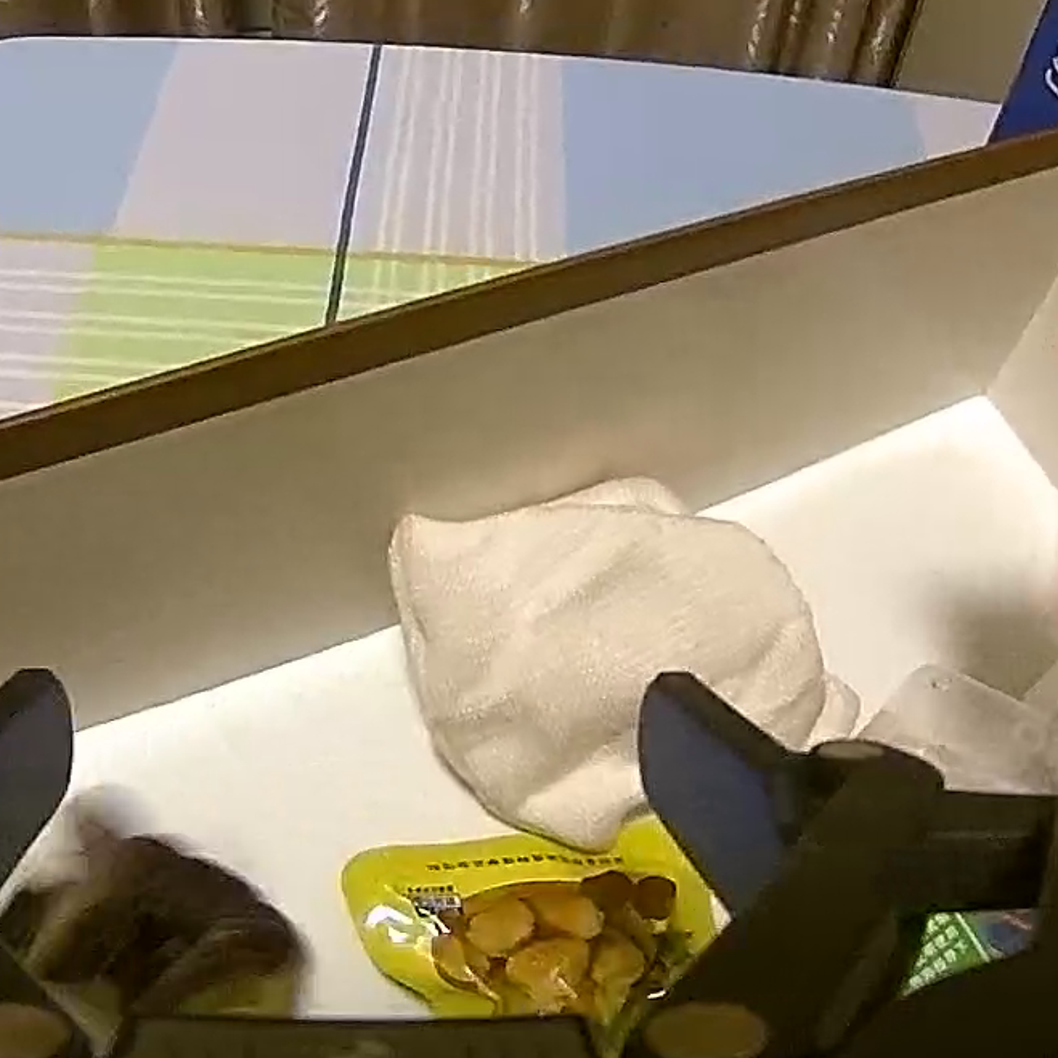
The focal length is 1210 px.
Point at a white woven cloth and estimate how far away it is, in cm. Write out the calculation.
Location: (543, 617)
Endpoints: (424, 718), (774, 556)
Size in the image = sqrt((774 - 424)^2 + (718 - 556)^2) = 386 px
Real size: about 8.1 cm
Distance from the camera = focal length * real size / size in the image = 1210 * 8.1 / 386 = 25.4 cm
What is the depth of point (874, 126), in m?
0.423
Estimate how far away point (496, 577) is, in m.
0.238
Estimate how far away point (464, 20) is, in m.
1.033
